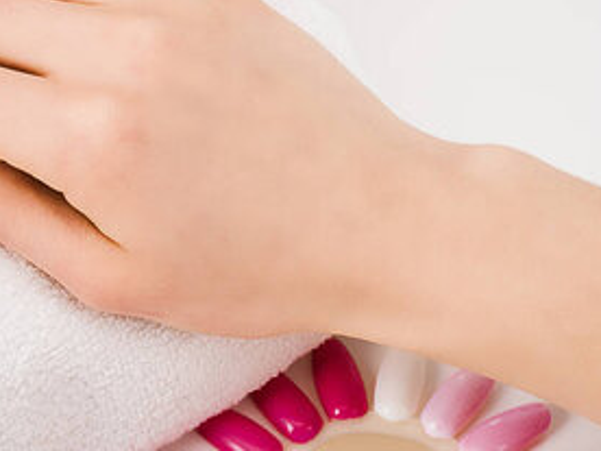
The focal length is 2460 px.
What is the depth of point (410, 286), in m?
0.641
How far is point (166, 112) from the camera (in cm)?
63.5
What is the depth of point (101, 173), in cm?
63.2
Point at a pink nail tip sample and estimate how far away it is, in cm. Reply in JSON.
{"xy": [338, 382], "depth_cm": 69.2}
